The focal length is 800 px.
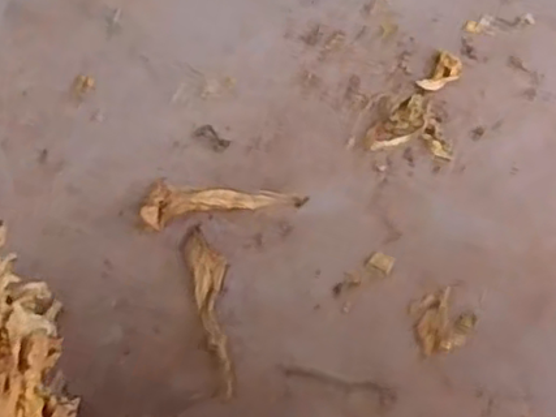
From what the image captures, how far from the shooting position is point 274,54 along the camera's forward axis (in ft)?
5.281

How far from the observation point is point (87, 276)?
1.416 m

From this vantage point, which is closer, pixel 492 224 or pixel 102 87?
pixel 492 224

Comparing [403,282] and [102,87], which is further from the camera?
[102,87]

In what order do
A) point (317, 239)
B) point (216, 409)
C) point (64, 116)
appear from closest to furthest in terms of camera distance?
point (216, 409), point (317, 239), point (64, 116)

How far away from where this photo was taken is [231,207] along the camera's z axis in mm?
1443

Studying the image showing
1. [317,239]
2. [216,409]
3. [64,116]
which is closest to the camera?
[216,409]

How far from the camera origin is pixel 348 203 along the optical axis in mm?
1450

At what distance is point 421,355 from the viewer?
51.28 inches

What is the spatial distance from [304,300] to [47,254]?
46.3 centimetres

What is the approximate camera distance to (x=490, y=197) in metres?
1.426

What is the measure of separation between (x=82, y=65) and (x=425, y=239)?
76.1 centimetres

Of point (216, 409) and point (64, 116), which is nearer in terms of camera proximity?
point (216, 409)

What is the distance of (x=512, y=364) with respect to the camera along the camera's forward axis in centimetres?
129.6

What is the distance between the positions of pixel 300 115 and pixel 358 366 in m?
0.509

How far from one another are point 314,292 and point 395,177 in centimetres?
26.3

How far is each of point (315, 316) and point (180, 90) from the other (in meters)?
0.530

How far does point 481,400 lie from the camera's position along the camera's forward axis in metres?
1.267

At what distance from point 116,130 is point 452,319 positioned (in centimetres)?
72.9

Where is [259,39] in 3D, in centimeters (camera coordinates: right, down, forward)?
(-3.4, -33.5, 162.6)

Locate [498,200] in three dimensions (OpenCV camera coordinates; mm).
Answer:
(397, -14, 1422)

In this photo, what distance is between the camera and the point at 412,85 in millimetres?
1549

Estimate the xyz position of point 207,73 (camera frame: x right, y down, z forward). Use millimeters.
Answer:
(-136, -262, 1596)
